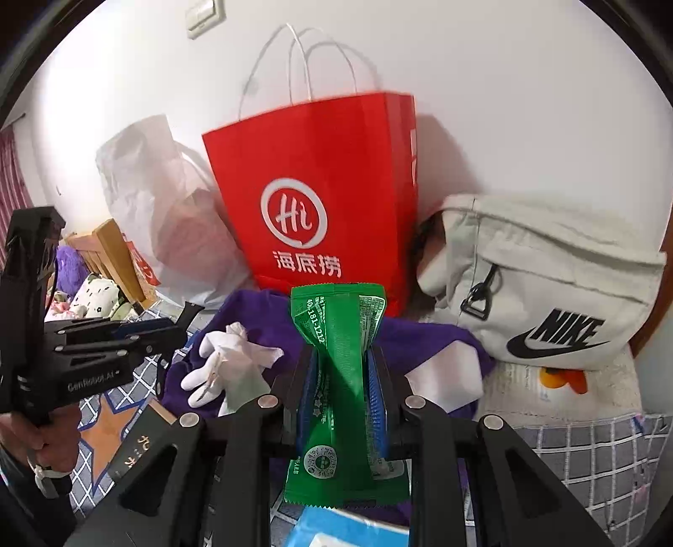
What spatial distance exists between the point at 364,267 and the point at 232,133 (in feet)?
0.708

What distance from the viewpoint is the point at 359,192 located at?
231mm

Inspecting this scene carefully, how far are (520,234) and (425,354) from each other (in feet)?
0.542

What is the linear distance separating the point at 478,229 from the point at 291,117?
0.210m

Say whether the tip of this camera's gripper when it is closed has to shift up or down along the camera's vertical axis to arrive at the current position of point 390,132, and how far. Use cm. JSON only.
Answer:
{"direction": "up", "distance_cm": 16.7}

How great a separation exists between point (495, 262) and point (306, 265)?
0.215 metres

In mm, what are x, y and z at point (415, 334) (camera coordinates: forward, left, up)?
(286, -84, -55)

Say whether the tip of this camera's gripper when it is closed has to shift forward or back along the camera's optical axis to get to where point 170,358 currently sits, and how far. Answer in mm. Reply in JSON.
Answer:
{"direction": "forward", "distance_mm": 37}

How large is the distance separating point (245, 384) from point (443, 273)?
252mm

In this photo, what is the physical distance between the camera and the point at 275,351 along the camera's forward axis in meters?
0.312

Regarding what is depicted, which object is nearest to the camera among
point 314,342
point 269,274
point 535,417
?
point 314,342

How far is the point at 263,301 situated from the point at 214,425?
302 mm

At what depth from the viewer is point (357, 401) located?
100 mm

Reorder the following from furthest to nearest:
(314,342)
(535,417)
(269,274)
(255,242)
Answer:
(269,274), (255,242), (535,417), (314,342)

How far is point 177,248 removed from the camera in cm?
31.3

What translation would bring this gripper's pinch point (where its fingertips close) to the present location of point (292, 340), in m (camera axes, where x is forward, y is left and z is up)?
(0.203, 0.066, -0.034)

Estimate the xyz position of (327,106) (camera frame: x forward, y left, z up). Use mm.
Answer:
(188, 13, 158)

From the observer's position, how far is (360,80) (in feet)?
0.826

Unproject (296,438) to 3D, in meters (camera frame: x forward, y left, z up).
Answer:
(0.065, 0.013, -0.044)

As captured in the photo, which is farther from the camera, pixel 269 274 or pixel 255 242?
pixel 269 274

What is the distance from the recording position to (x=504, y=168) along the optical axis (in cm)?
25.9

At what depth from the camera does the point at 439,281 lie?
0.284 m

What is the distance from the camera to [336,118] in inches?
7.58

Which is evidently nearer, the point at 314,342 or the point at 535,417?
the point at 314,342

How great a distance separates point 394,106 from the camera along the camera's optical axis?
0.186 meters

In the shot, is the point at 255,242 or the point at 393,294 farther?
the point at 255,242

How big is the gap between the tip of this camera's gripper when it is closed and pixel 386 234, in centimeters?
15.6
